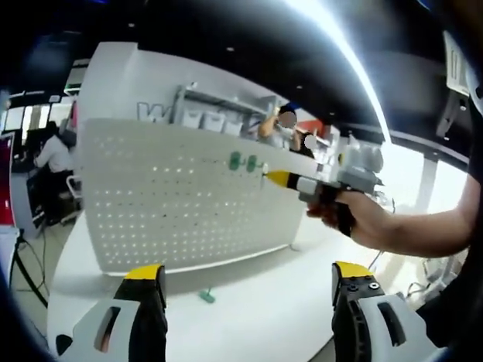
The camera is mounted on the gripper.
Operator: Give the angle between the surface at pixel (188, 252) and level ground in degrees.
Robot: 90
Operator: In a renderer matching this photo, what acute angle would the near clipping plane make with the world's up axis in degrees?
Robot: 12
